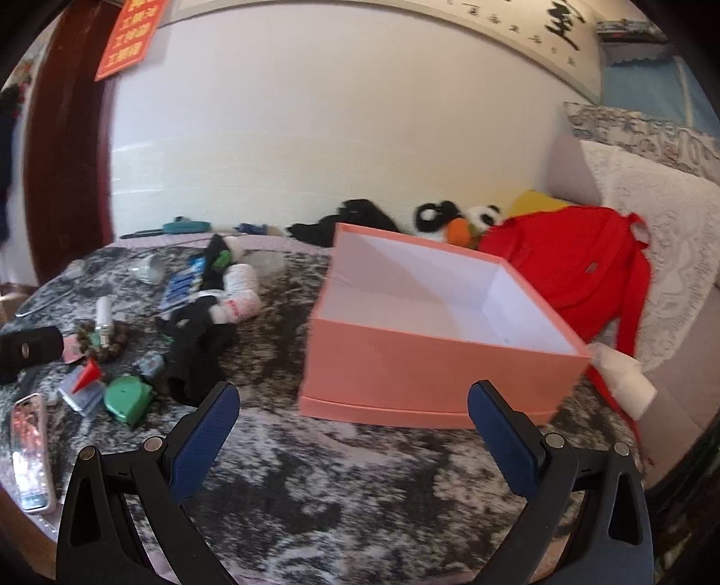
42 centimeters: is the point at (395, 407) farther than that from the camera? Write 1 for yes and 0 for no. 0
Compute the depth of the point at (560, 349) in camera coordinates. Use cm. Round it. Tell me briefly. The range from the camera to the point at (560, 349) is 30 centimeters.
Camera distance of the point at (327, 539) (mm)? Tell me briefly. Along the camera's viewing axis, the point at (327, 539) is 167 millimeters out.
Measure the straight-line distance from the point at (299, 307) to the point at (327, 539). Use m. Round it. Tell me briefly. Between the point at (299, 307) and the point at (327, 539), the distance is 0.36 meters.
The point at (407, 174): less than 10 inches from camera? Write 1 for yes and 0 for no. 0
